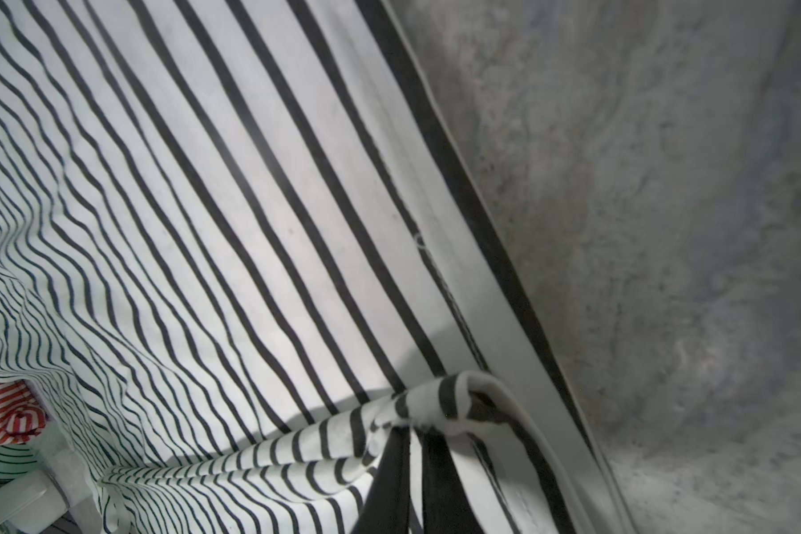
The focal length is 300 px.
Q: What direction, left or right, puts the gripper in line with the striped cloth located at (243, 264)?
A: left
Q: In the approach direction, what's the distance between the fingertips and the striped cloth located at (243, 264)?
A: 4.7 cm
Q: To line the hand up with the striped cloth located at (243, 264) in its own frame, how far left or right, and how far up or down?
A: left by 6.6 cm, up by 3.3 cm
